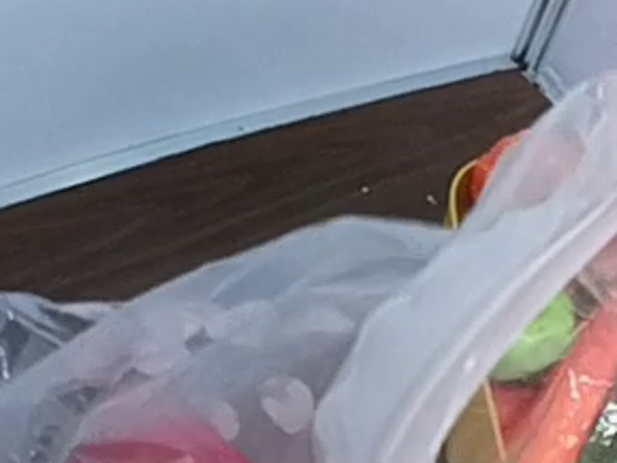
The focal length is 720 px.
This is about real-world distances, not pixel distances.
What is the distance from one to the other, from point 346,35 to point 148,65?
0.629 feet

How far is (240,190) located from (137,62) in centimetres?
13.5

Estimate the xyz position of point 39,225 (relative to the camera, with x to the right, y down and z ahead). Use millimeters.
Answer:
(-212, -5, 541)

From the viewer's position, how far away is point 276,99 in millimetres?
664

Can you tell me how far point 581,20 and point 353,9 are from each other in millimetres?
283

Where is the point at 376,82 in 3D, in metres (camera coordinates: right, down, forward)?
(0.068, -0.151, 0.712)

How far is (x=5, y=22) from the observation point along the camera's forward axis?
1.535 ft

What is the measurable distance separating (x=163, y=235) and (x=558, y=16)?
0.50m

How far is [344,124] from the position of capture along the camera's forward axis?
664 millimetres

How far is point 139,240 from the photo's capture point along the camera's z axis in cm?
54.6

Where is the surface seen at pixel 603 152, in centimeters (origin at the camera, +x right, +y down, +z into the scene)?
(3.8, -1.0, 8.7)

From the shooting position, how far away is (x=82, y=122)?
566mm

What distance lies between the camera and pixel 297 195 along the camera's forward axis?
59.7cm

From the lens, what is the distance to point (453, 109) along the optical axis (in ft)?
2.30

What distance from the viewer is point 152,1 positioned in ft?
1.71

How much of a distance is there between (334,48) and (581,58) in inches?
11.84

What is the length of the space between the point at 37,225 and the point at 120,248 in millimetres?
73

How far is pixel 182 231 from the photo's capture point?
0.56 m
